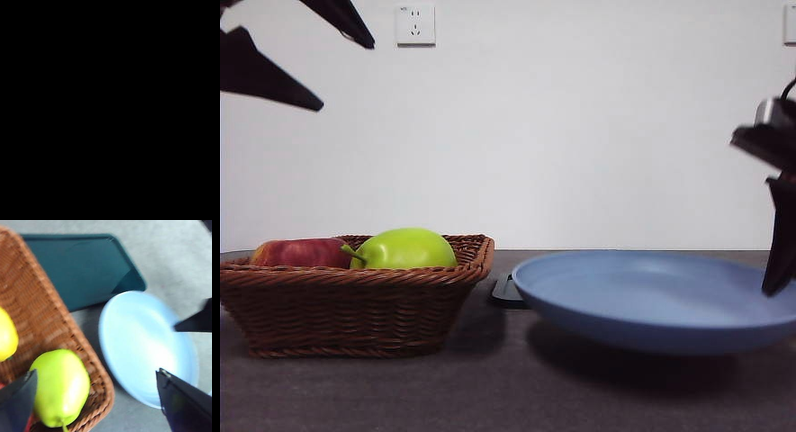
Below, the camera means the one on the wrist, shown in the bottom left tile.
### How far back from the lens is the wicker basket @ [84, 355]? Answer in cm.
Roughly 29.7cm from the viewpoint.

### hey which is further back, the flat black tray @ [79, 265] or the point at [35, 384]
The flat black tray @ [79, 265] is deeper.

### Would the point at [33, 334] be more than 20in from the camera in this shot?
no

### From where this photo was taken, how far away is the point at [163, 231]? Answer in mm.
Approximately 717mm.

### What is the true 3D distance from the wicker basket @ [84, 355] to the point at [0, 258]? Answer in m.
Estimated: 0.189m.

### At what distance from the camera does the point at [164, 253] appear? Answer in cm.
It's 65.9cm away.

